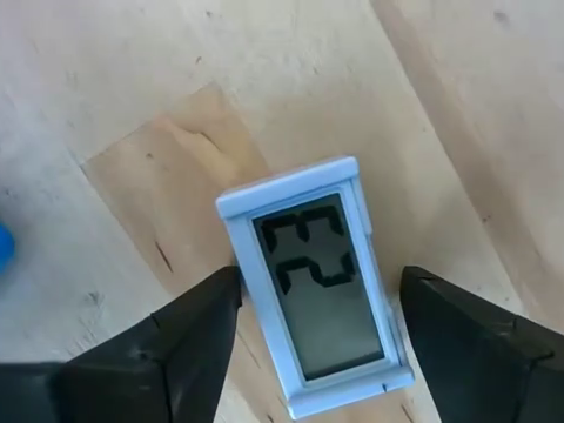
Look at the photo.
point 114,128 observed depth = 10.0 centimeters
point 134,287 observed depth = 10.8 centimeters
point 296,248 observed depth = 9.5 centimeters
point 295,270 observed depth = 9.7 centimeters
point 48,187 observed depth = 10.2 centimeters
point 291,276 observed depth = 9.7 centimeters
